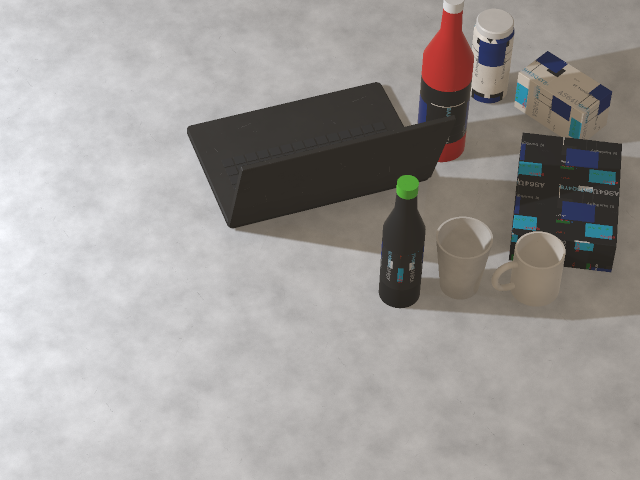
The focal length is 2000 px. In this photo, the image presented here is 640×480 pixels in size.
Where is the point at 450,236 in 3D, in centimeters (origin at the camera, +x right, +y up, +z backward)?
(18.8, 0.5, -288.5)

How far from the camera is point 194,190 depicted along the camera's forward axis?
303.3 centimetres

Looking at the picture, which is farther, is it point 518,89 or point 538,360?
point 518,89

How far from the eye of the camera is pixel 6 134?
3103mm

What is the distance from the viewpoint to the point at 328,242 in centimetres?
296.8

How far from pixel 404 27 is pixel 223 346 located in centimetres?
72.8

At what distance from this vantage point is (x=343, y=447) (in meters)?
2.72

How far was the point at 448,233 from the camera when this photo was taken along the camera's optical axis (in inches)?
113.32

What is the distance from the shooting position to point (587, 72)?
322.4 centimetres

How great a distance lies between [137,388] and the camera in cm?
278.0

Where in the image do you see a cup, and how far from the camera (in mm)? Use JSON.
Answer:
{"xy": [462, 255], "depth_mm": 2914}

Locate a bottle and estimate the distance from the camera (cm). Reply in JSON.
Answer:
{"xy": [448, 78], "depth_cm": 295.1}

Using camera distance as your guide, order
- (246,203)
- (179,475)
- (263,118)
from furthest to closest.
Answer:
(263,118) > (246,203) > (179,475)

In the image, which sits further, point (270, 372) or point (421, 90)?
point (421, 90)

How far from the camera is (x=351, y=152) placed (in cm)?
285.8

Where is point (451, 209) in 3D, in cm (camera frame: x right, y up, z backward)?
(19.8, 4.6, -301.8)

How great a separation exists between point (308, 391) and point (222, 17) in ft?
2.57

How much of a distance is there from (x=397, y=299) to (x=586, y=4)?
2.434 feet

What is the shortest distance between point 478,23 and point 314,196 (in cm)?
38.0
